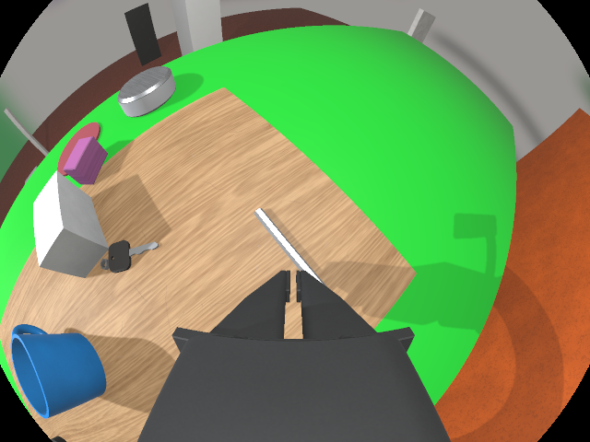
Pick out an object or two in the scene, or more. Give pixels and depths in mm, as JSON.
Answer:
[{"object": "nut", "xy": [103, 264], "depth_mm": 127}, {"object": "key", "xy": [124, 254], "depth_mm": 133}, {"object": "coaster", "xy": [84, 133], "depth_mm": 171}, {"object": "block", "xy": [76, 228], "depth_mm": 95}, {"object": "can", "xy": [147, 91], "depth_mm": 166}]

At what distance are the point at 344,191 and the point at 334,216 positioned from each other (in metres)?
0.028

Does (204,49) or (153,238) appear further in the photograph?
(204,49)

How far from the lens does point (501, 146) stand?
0.302 metres

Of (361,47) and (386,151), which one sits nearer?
(386,151)

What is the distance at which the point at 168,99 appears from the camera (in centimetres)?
20.3

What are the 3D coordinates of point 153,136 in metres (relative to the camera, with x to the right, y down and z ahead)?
(-0.162, -0.097, 0.181)

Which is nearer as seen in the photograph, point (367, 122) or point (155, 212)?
point (155, 212)

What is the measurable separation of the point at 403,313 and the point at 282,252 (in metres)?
0.119

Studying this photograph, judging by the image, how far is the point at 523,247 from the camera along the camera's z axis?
0.265 m

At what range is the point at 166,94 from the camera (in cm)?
19.2

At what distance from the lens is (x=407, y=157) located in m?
0.211

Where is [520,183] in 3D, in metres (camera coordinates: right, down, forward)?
(0.813, -0.135, 0.400)

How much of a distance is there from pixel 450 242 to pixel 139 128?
39.1cm

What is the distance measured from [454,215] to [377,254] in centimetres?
13.0

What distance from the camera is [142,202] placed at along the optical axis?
15.4 cm

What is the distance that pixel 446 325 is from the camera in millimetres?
147

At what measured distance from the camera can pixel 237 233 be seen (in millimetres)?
156
